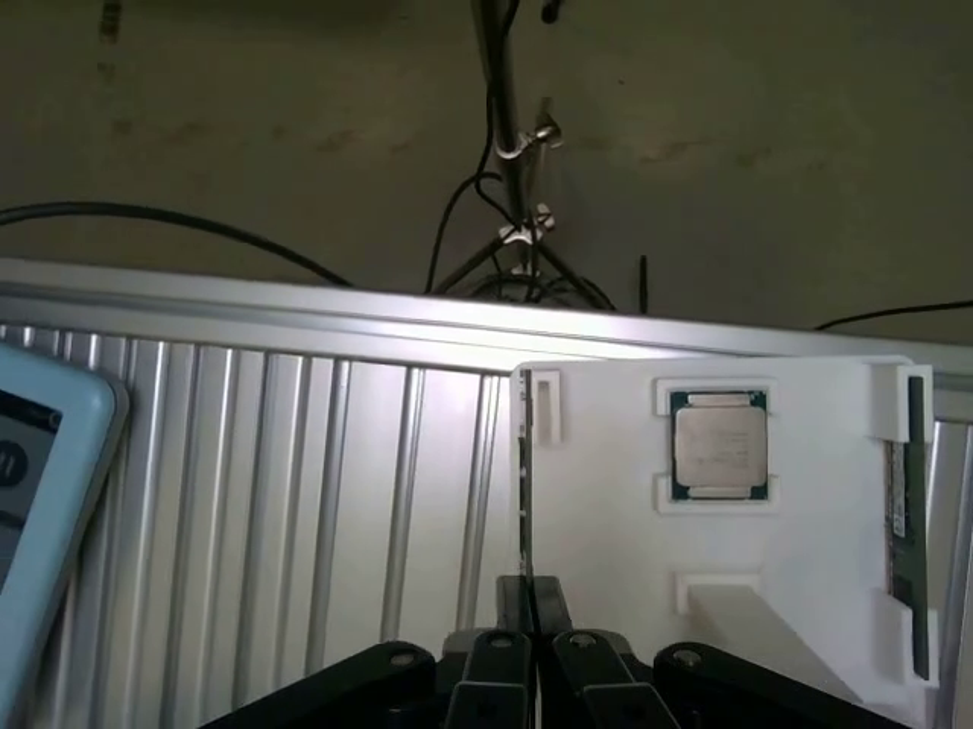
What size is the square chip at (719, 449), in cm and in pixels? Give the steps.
Physical size ~ 5.2 cm
Endpoints: (719, 391), (719, 498)
Size in pixels = 498 - 391 = 107 px
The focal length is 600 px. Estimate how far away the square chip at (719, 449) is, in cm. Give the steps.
Depth = focal length * physical size / size in pixels = 600 * 5.2 / 107 = 29.2 cm
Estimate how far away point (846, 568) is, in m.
0.290
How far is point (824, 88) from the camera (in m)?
1.146
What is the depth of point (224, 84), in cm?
122.8
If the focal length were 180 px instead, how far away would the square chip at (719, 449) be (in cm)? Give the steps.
Depth = focal length * physical size / size in pixels = 180 * 5.2 / 107 = 8.7 cm
